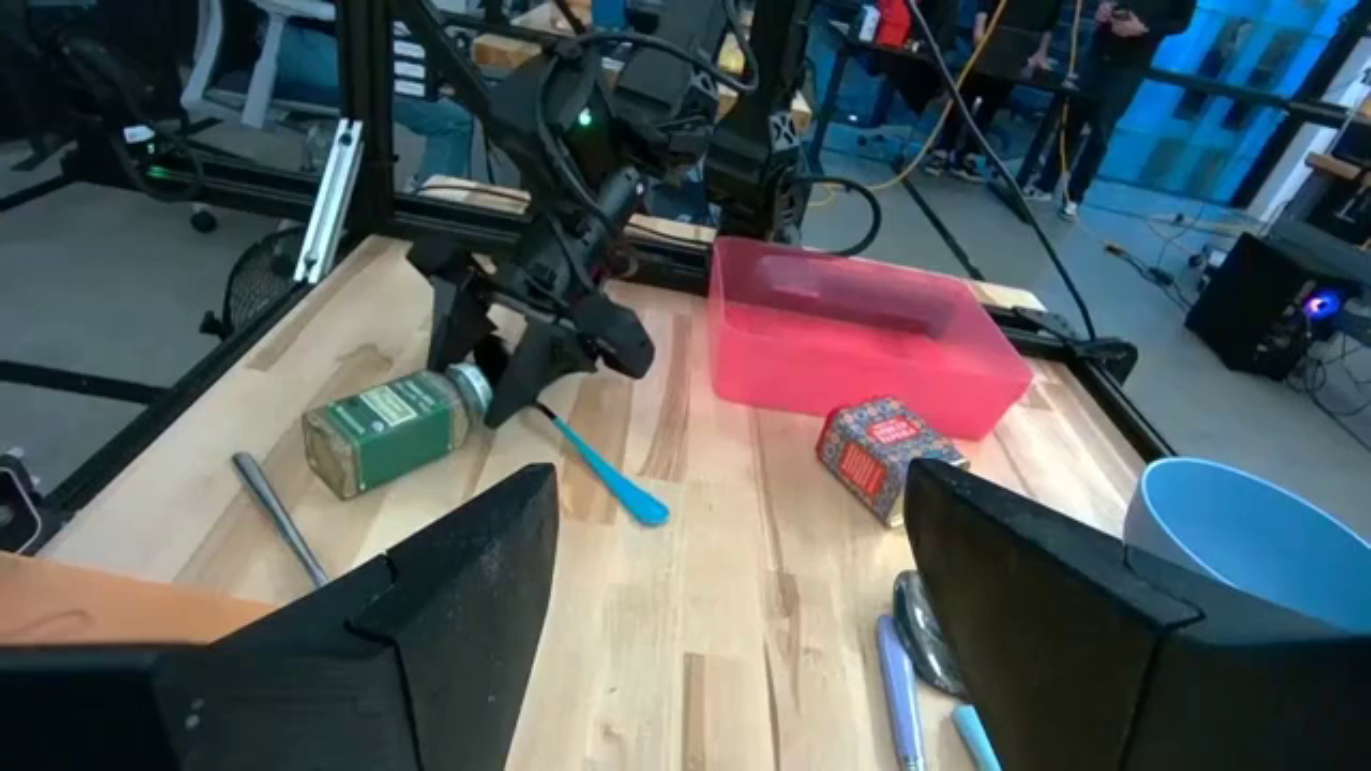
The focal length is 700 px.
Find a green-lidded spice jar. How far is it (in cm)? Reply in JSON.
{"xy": [390, 425], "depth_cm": 38.9}
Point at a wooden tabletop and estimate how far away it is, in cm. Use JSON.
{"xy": [729, 560], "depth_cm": 41.7}
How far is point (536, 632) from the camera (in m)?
0.10
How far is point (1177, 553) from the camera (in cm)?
39.3
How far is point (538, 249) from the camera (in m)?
0.45
